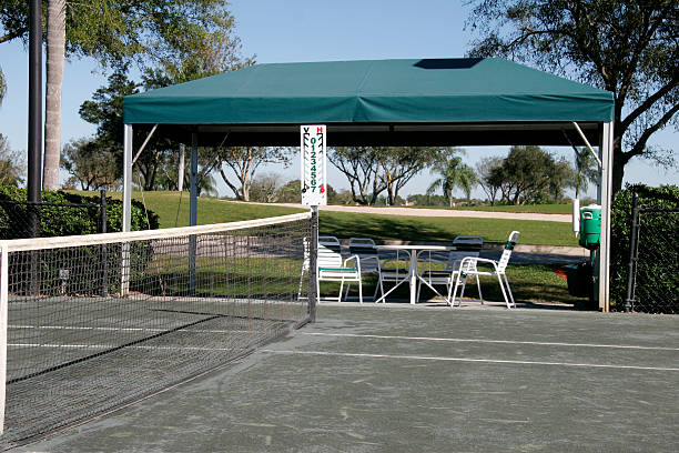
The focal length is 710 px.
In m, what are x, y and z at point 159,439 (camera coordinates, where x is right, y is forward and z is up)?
(-1.10, 4.35, -1.29)

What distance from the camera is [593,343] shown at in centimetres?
801

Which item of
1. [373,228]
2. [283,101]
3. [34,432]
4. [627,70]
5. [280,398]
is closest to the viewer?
[34,432]

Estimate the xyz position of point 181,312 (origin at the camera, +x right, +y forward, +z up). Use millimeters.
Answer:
(-2224, 10055, -1210)

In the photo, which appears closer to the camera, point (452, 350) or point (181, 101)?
point (452, 350)

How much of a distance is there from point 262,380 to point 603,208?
6517mm

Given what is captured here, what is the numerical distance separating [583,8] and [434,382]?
53.5 feet

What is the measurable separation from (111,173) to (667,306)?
2529 inches

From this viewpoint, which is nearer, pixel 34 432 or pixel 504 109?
pixel 34 432

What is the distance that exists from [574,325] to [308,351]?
3978mm

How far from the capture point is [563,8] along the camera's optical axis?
66.6ft

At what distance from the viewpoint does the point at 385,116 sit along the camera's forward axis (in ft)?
35.6

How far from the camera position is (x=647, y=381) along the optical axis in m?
6.08

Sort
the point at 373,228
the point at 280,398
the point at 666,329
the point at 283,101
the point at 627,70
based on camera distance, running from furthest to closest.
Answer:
the point at 373,228 → the point at 627,70 → the point at 283,101 → the point at 666,329 → the point at 280,398

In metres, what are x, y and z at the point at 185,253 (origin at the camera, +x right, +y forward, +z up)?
(-3.35, 15.56, -0.59)

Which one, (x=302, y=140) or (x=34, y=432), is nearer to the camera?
(x=34, y=432)

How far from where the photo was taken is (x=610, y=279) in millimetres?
10734

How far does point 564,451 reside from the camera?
166 inches

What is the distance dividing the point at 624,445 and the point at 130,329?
6.03 metres

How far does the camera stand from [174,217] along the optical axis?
32.4m

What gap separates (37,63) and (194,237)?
152 inches

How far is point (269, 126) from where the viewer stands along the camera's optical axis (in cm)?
1355

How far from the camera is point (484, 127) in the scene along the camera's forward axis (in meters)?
13.4
